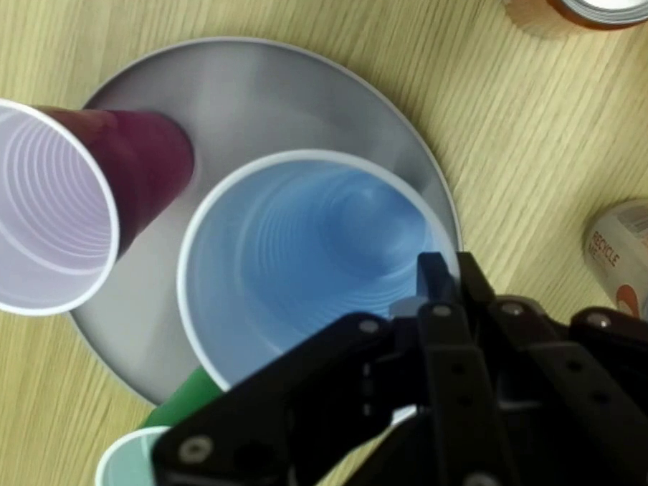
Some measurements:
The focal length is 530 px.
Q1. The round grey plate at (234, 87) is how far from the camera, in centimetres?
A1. 30.8 centimetres

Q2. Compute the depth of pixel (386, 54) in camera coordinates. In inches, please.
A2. 11.4 inches

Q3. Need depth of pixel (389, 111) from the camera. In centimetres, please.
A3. 29.3 centimetres

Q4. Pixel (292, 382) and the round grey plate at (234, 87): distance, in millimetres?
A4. 241 millimetres

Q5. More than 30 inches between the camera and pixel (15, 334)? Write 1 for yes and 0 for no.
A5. 0

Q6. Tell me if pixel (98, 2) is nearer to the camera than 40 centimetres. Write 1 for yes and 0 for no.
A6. 1

